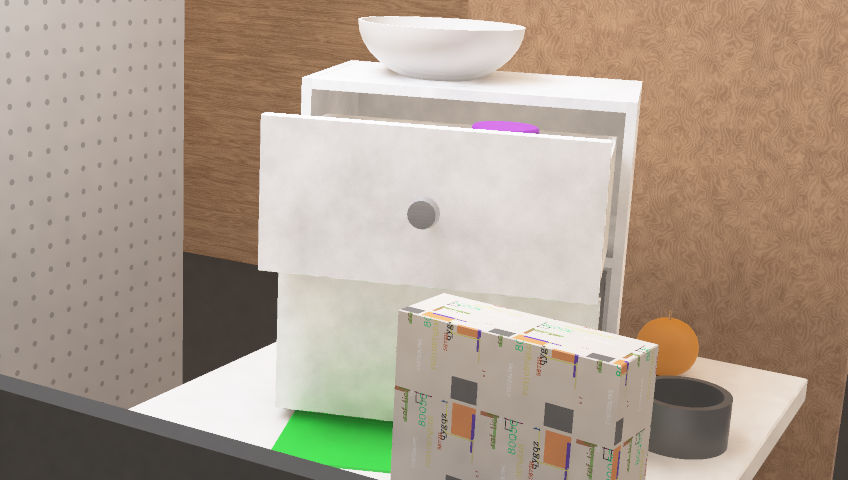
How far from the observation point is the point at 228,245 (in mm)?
4222

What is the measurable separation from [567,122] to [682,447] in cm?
40.5

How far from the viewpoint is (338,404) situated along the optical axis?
1161 millimetres

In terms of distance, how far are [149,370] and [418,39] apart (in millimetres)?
766

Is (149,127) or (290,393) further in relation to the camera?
(149,127)

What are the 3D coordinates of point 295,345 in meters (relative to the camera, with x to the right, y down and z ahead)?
(-0.120, 0.099, 1.155)

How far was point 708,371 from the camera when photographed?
4.503 ft

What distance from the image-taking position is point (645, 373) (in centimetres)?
81.1

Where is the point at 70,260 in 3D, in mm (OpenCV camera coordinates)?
(-447, 26, 1562)

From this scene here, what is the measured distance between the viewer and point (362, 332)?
1.140 meters

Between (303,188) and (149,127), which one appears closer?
(303,188)

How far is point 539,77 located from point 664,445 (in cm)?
42.2

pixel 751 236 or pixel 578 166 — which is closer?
pixel 578 166

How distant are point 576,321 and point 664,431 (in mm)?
138

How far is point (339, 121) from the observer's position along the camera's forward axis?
103.5 centimetres

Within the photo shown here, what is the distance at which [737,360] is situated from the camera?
64.41 inches

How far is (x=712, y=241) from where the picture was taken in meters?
1.621
